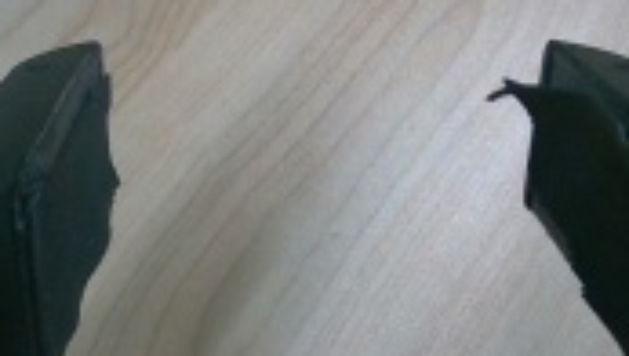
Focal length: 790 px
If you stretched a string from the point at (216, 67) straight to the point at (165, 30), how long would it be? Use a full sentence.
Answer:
The point at (165, 30) lies at a distance from the point at (216, 67) of about 1.4 cm.
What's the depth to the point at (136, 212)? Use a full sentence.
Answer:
Relative to the camera, the point at (136, 212) sits at a depth of 16.3 cm.
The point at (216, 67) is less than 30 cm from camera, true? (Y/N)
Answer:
Y
